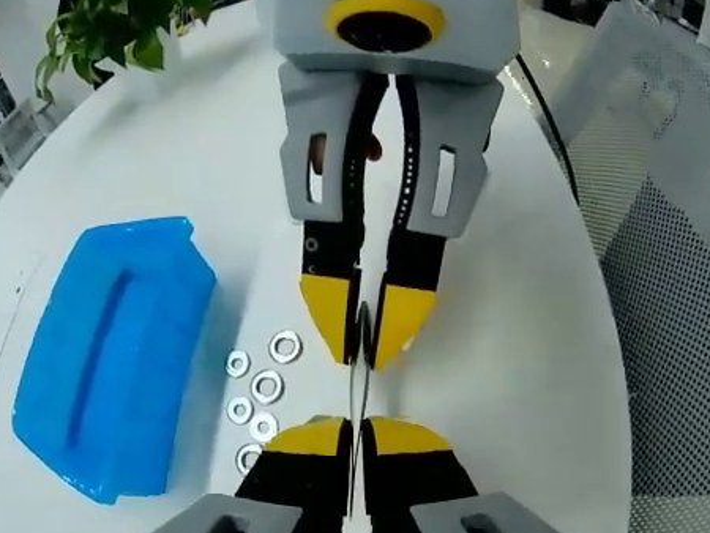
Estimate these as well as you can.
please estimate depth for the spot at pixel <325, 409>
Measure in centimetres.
Roughly 16.1 cm from the viewpoint.
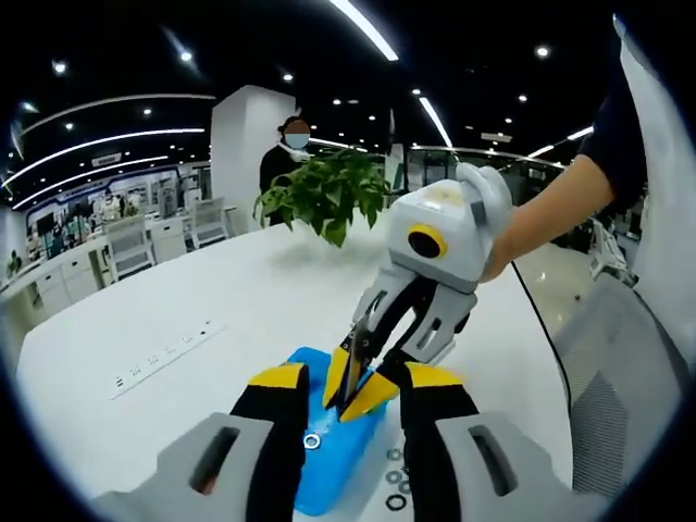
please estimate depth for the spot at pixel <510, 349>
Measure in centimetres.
Roughly 29.7 cm from the viewpoint.
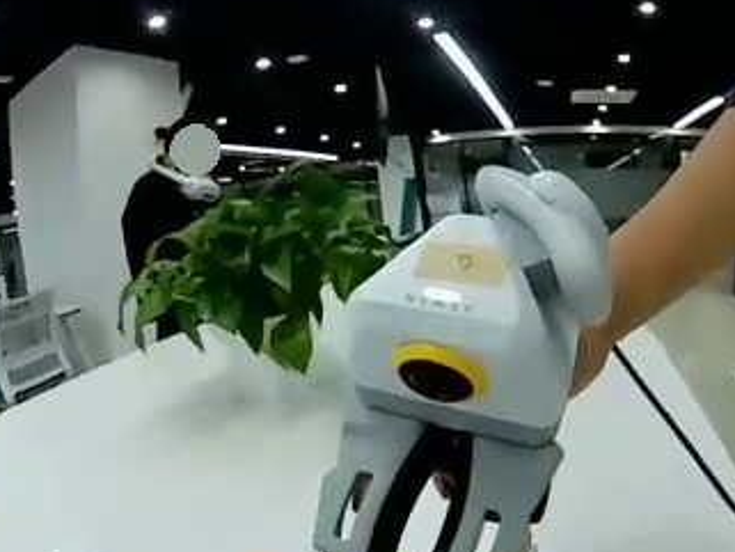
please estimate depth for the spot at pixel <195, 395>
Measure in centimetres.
Roughly 76.2 cm from the viewpoint.
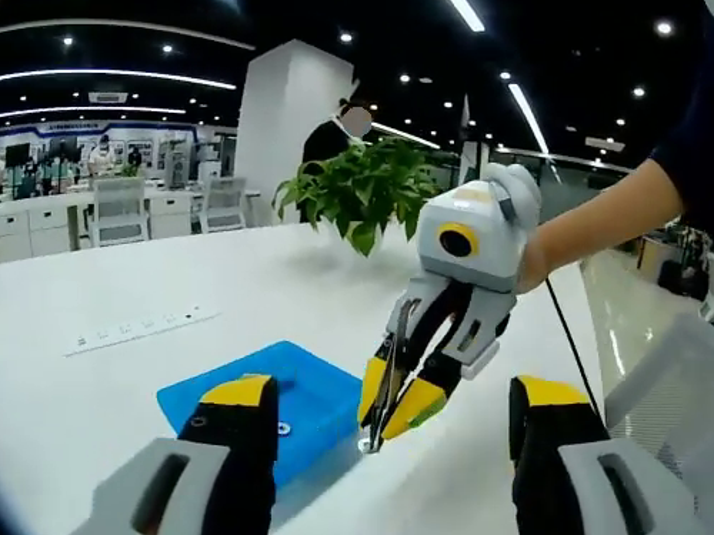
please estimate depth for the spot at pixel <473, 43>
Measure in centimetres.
Roughly 266.5 cm from the viewpoint.
